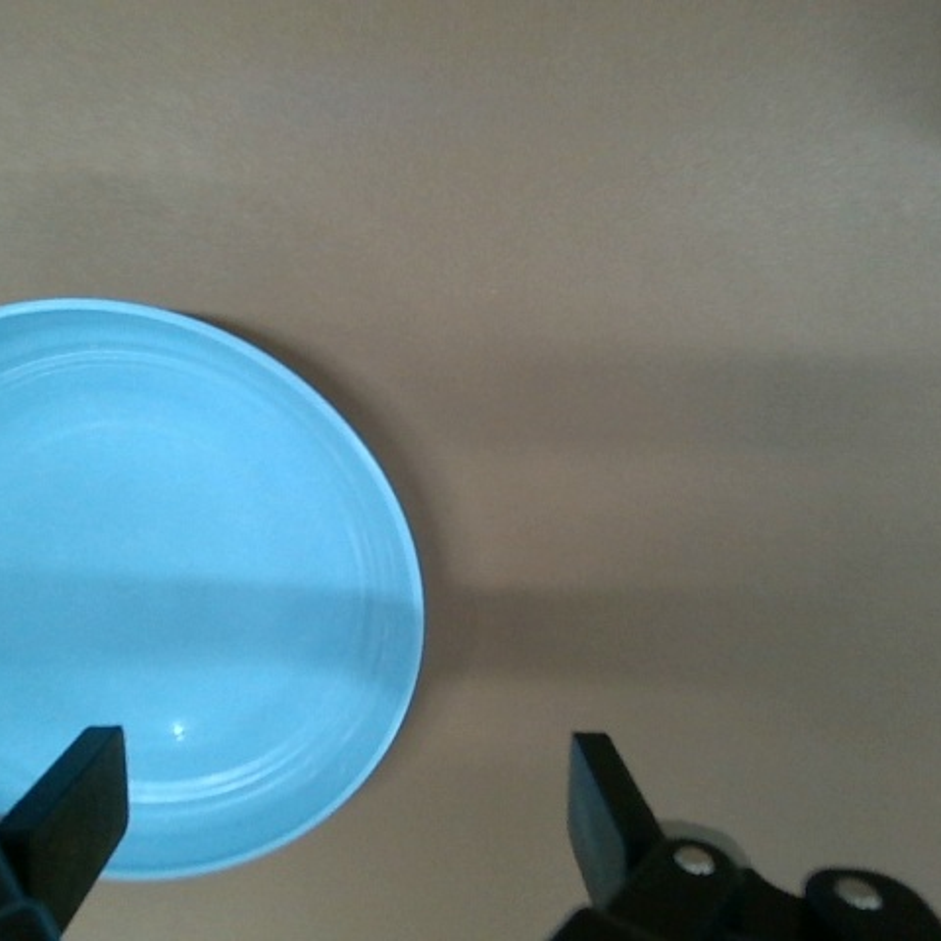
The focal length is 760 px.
> What tool-frame translation puts the tip on the blue plate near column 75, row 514? Answer in m. Roughly is fine.
Left by 0.10 m, then up by 0.04 m, then forward by 0.09 m
